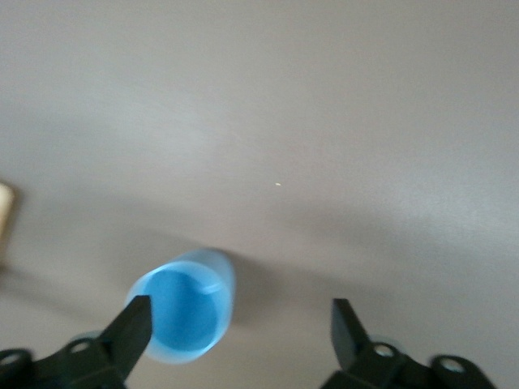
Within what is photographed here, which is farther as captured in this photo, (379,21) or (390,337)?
(390,337)

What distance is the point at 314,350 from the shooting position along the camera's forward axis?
35.0cm

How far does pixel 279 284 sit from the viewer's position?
0.347 meters

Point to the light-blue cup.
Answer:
(184, 315)

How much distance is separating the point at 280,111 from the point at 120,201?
7.93 inches

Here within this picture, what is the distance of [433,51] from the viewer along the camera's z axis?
324 mm

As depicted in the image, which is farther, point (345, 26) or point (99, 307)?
point (99, 307)

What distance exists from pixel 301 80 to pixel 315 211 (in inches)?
5.49

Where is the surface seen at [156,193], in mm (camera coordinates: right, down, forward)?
(-117, -5, 346)

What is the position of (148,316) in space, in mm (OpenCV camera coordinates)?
(-54, 57, 150)

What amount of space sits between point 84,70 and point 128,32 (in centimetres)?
6.3

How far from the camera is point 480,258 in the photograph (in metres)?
0.336

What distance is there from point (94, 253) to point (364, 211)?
30.4cm

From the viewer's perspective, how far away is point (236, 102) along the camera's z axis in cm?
33.6

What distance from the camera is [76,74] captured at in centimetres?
34.0

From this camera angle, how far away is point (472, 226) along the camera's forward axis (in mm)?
334

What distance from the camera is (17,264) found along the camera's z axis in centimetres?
35.8
